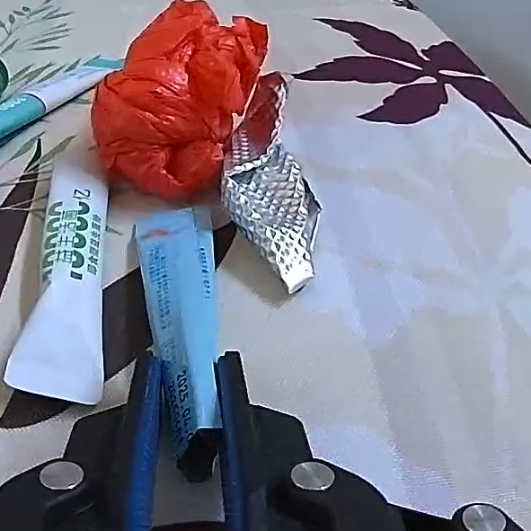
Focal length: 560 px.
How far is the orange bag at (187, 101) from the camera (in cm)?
17.8
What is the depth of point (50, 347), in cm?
12.8
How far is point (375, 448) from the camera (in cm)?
11.3
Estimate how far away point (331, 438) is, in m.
0.116
